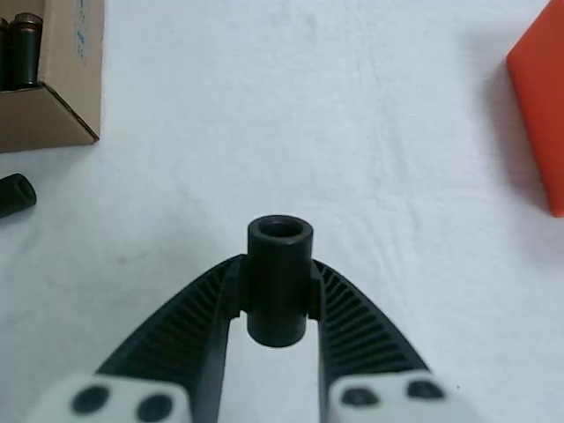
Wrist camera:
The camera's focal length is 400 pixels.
The overall length of the sleeve works out to 4 cm.
Side to side, the width of the sleeve is about 2 cm.
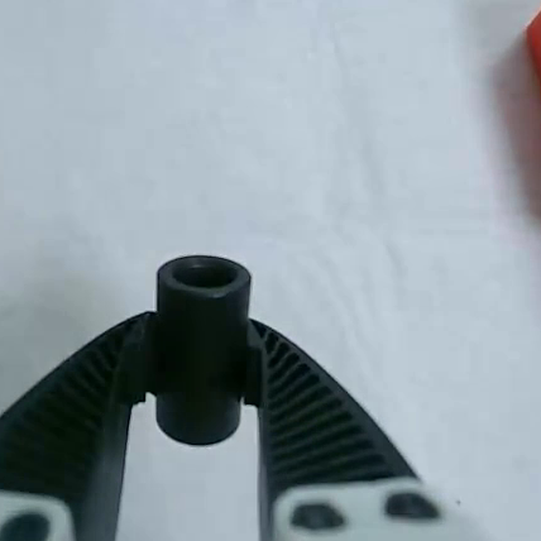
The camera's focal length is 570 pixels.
The overall length of the short black tube-shaped sleeve works out to 4 cm.
Side to side, the width of the short black tube-shaped sleeve is about 2 cm.
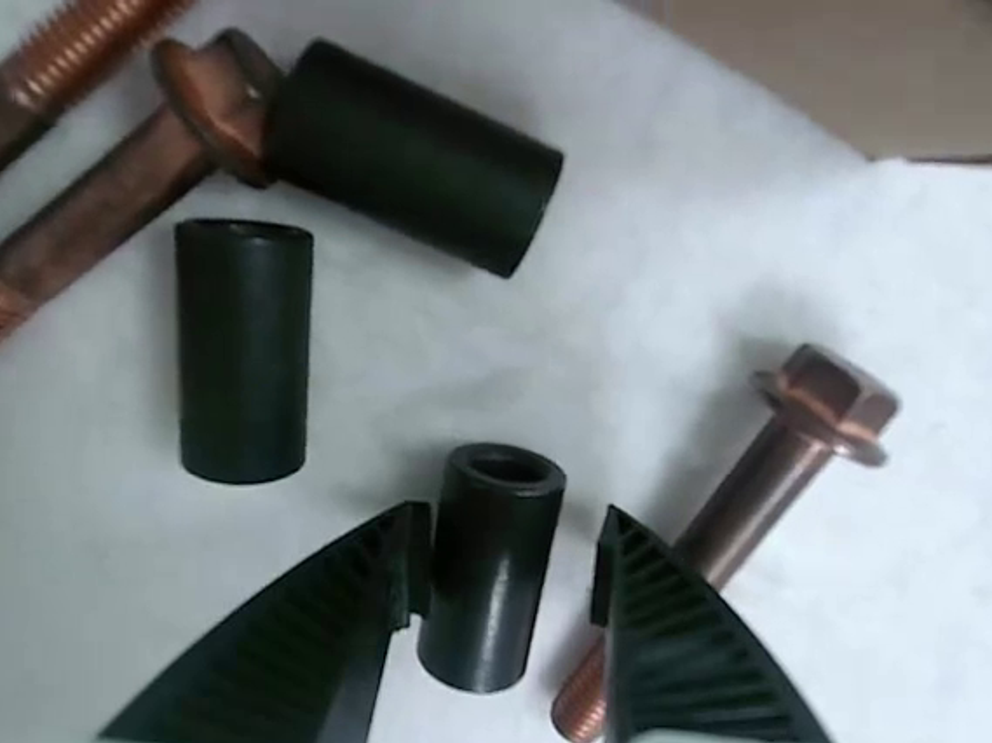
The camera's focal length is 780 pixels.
The overall length of the black sleeve works out to 4 cm.
